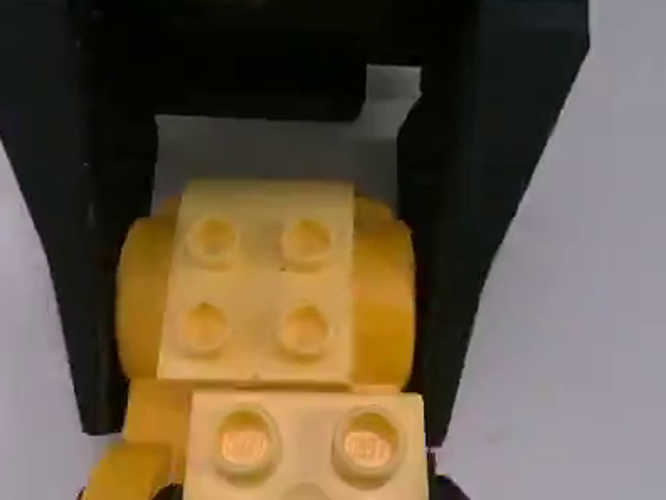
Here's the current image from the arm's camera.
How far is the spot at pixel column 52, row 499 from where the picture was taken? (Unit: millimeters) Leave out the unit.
130

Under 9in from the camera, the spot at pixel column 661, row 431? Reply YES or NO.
YES

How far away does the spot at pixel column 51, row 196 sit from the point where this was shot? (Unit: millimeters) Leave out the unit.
106

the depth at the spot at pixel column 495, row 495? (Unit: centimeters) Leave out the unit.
13.4

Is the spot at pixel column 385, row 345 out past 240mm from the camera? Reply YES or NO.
NO

